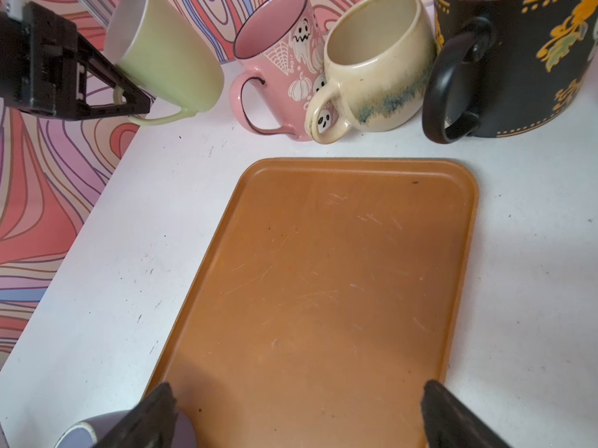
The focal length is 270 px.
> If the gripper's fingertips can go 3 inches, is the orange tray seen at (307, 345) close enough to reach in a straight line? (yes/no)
no
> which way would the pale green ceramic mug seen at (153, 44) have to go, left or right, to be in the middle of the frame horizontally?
right
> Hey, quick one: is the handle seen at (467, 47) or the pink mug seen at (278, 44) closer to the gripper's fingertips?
the handle
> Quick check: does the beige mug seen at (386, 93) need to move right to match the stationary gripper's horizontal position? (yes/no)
no
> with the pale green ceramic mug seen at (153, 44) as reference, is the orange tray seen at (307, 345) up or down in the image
down
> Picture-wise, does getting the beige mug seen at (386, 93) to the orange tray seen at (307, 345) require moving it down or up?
down
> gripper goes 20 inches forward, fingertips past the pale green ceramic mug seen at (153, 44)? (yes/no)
yes
